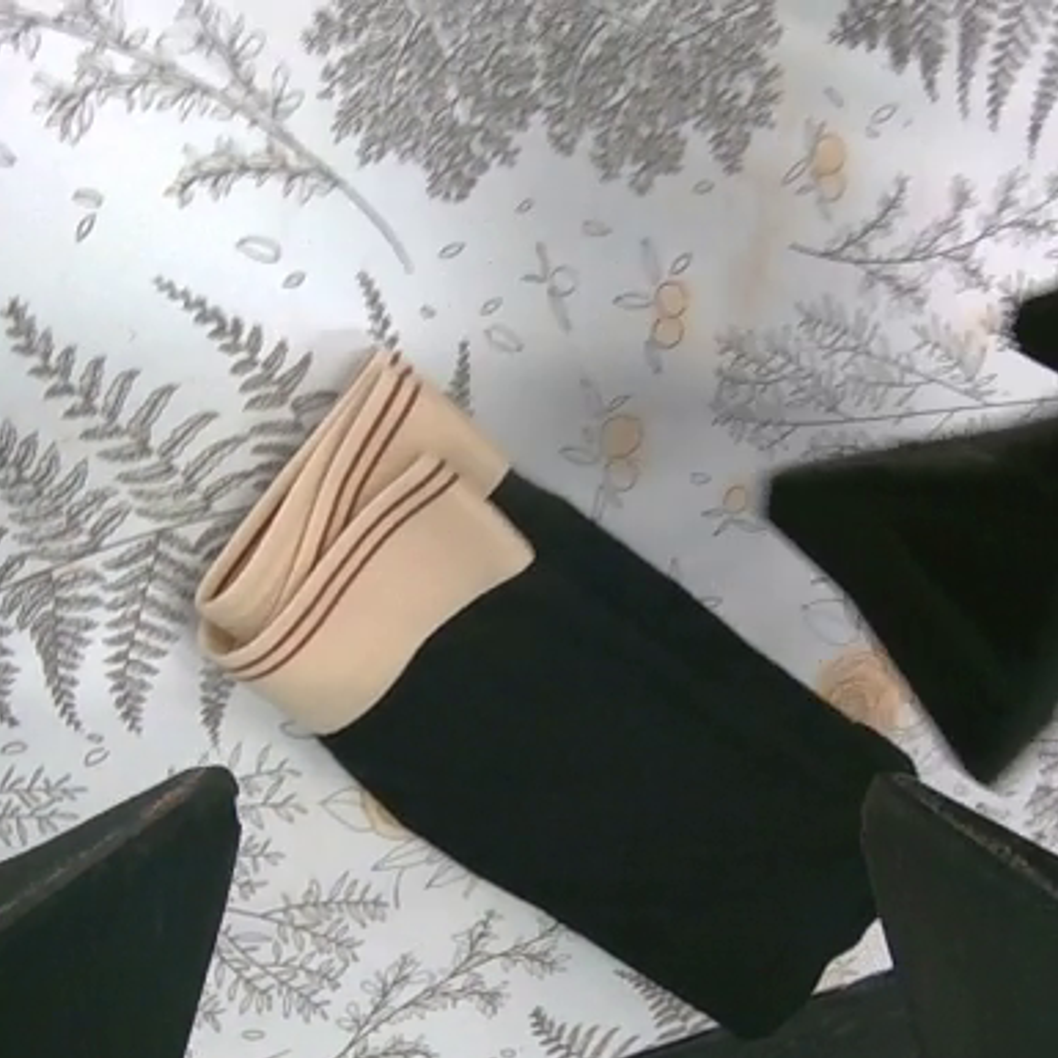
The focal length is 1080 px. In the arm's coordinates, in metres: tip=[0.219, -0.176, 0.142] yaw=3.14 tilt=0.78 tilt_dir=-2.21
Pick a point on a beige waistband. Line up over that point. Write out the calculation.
Beige waistband: at (375, 534)
Spot straight below the gripper: (325, 645)
Gap right in the image ≈ 0.012 m
Gap up in the image ≈ 0.022 m
Image right, in the arm's axes = (cos(yaw), sin(yaw)) = (cos(3.14), sin(3.14)) = (-1.000, 0.002)
Image up, in the arm's axes = (-sin(yaw), cos(yaw)) = (-0.002, -1.000)
Move = gap right · image right + gap up · image up = 0.012 · (-1.000, 0.002) + 0.022 · (-0.002, -1.000) = (-0.012, -0.022) m
Target = tip + move = (0.219, -0.176) + (-0.012, -0.022) = (0.207, -0.198) m
Length of the move = √((-0.012)² + (-0.022)²) = 0.025 m
Already lined up (within 0.02 m)? 0.025 ≥ 0.02, so no
